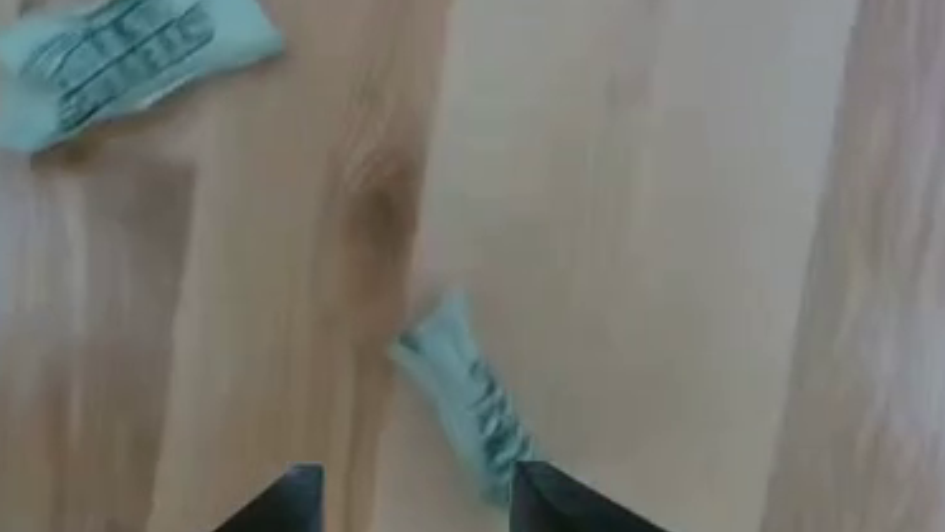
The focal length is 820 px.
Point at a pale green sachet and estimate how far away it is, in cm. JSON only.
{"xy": [89, 59], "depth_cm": 14.3}
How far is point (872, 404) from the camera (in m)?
0.182
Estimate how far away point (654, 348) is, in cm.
17.3
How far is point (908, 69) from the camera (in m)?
0.177
